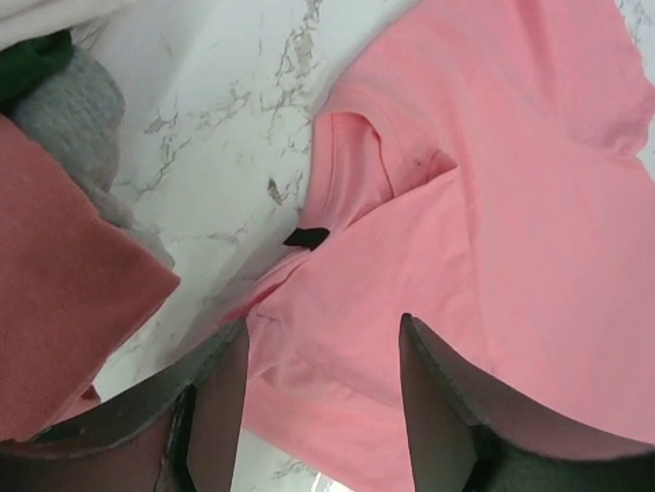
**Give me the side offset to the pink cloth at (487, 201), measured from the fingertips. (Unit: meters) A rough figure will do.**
right 0.11

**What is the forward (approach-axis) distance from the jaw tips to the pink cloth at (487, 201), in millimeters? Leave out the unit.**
188

